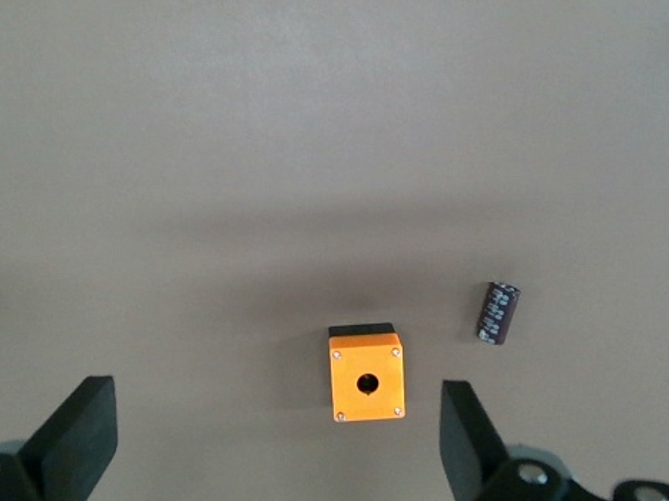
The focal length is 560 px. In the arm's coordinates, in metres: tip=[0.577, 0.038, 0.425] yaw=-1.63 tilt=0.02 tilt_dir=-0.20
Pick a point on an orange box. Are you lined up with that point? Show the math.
Orange box: pixel (366, 351)
Where the gripper would land: (305, 209)
Gap right in the image ~ 0.058 m
Gap up in the image ~ -0.136 m
Image right, in the arm's axes = (cos(yaw), sin(yaw)) = (cos(-1.63), sin(-1.63)) = (-0.059, -0.998)
Image up, in the arm's axes = (-sin(yaw), cos(yaw)) = (0.998, -0.059)
Move = gap right * image right + gap up * image up = 0.058 * (-0.059, -0.998) + (-0.136) * (0.998, -0.059) = (-0.139, -0.050) m
Target = tip + move = (0.577, 0.038) + (-0.139, -0.050) = (0.438, -0.012) m
Length of the move = sqrt((-0.139)**2 + (-0.050)**2) = 0.148 m
Lined up (within 0.02 m)? 0.148 >= 0.02, so no
